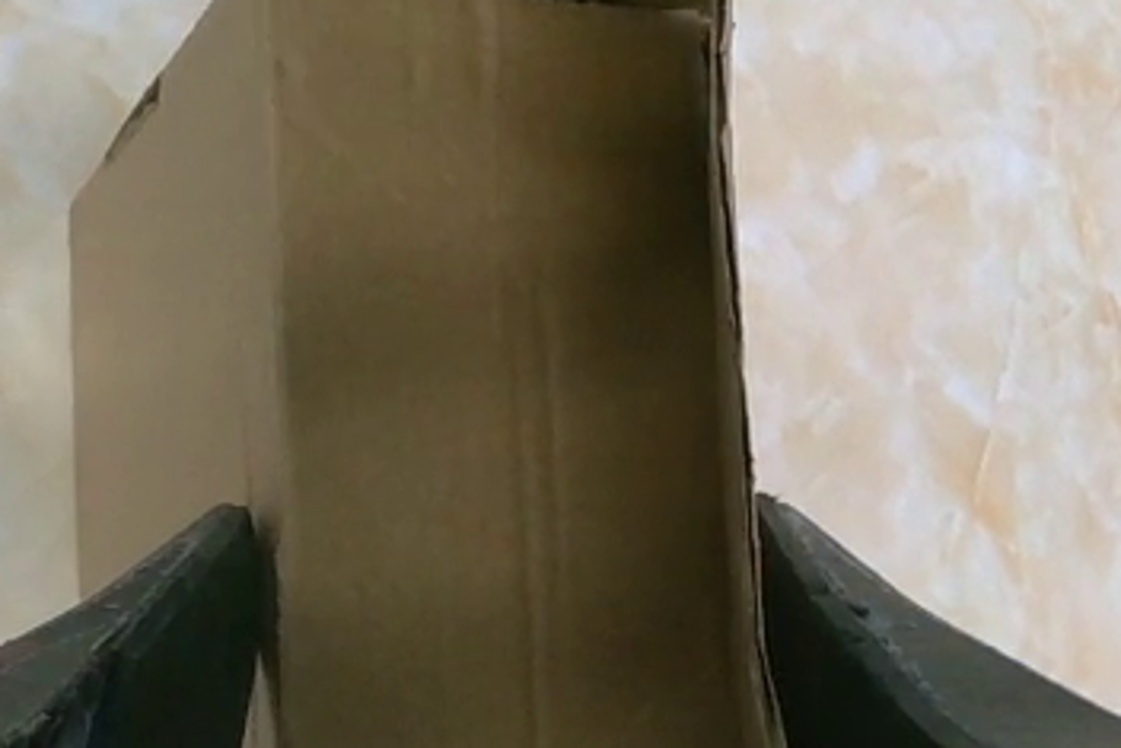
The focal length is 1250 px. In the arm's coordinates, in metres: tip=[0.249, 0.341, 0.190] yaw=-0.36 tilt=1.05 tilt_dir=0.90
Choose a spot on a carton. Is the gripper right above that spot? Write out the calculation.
Carton: at (492, 482)
Going straight down, the gripper lands at: (507, 533)
Error right in the image ≈ -0.007 m
Error up in the image ≈ 0.006 m
Image right, in the arm's axes = (cos(yaw), sin(yaw)) = (cos(-0.36), sin(-0.36)) = (0.936, -0.352)
Image up, in the arm's axes = (-sin(yaw), cos(yaw)) = (0.352, 0.936)
Move = error right × image right + error up × image up = -0.007 × (0.936, -0.352) + 0.006 × (0.352, 0.936) = (-0.004, 0.008) m
Target = tip + move = (0.249, 0.341) + (-0.004, 0.008) = (0.245, 0.349) m
Length of the move = √((-0.004)² + 0.008²) = 0.009 m
Lined up (within 0.02 m)? 0.009 < 0.02, so yes
